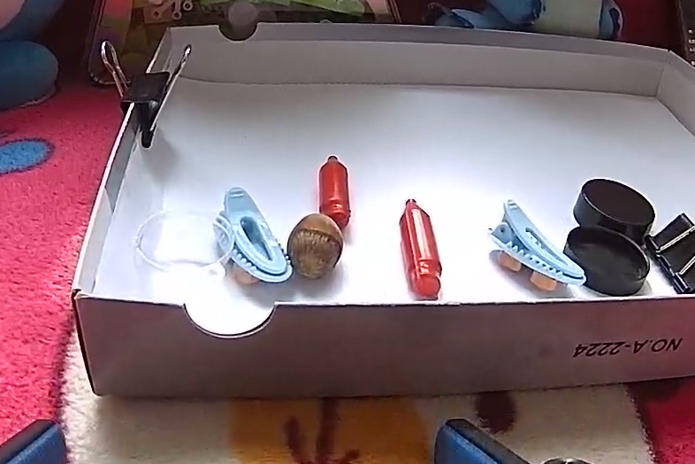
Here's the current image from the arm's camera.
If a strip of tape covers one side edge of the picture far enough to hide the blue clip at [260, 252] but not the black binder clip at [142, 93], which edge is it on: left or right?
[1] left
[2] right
[2] right
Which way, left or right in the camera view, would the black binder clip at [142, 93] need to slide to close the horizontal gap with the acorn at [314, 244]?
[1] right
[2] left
[1] right
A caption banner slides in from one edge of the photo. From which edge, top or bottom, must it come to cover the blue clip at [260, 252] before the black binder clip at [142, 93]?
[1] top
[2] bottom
[2] bottom
